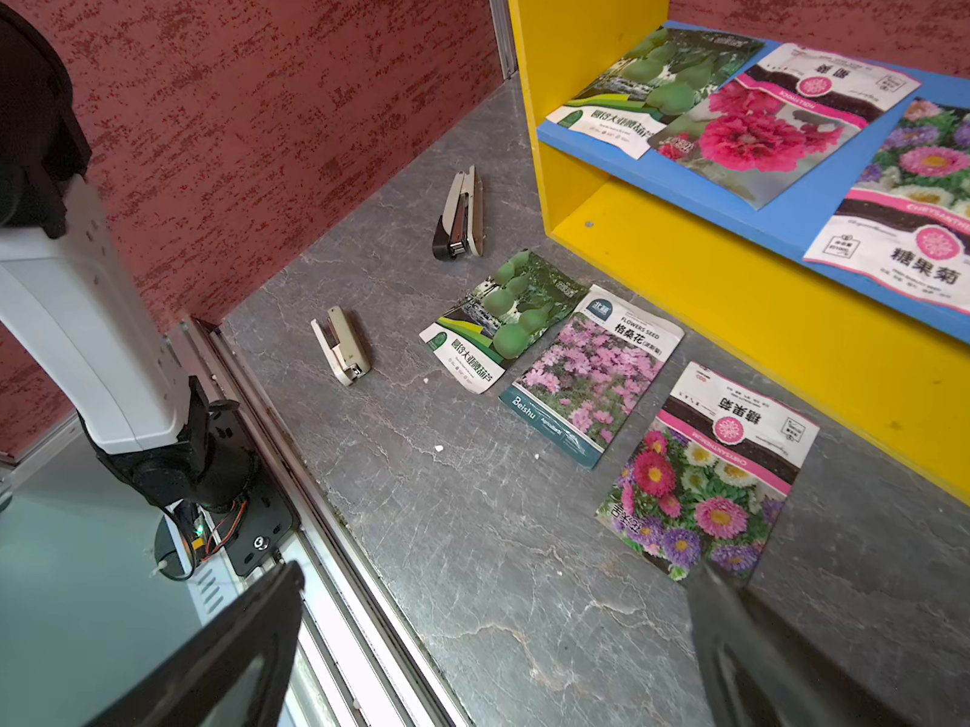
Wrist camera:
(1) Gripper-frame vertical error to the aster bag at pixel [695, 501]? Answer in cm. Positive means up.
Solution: -16.7
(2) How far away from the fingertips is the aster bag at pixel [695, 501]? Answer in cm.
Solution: 30.9
